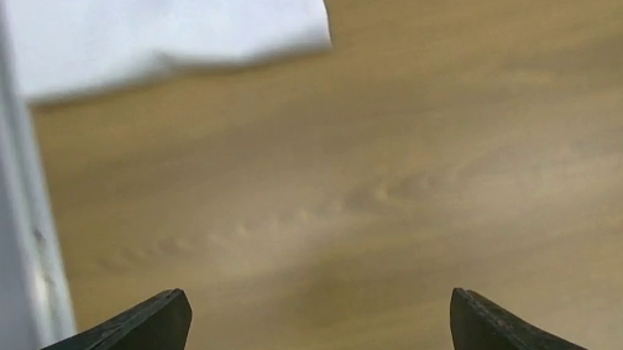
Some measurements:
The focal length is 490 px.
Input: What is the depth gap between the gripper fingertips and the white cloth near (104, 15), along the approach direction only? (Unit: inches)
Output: 11.6 inches more.
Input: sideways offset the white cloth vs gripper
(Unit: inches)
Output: Roughly 6.9 inches to the left.
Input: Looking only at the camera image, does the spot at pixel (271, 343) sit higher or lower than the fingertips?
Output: In the camera image, the spot at pixel (271, 343) appears lower than the fingertips.
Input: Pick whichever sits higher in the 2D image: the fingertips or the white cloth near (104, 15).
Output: The white cloth near (104, 15) is higher in the 2D image.
